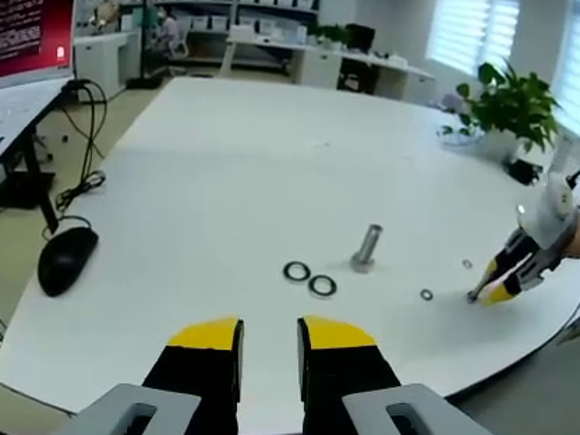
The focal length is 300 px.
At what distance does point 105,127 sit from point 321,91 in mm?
2218

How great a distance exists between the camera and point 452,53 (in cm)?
287.1

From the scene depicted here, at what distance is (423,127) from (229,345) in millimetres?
1103

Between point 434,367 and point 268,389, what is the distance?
190 mm

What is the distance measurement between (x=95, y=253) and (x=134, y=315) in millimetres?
119

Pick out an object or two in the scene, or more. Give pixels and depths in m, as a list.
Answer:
- stud (367, 247): 0.379 m
- potted plant (512, 103): 0.696 m

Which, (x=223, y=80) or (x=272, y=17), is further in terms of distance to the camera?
(x=272, y=17)

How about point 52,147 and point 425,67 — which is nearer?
point 52,147

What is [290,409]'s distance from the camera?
0.777 feet

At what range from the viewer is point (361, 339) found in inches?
3.66

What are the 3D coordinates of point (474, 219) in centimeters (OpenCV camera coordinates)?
(39.5, 1.4, 54.2)

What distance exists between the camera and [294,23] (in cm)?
424.5

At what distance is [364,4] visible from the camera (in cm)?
407.8

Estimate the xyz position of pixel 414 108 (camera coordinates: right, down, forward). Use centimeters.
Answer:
(59.6, -49.5, 122.9)

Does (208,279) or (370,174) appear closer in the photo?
(208,279)

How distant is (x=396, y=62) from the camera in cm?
298.9

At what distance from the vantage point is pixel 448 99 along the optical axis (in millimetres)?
2850

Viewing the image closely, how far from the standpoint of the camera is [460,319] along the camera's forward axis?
1.110 feet
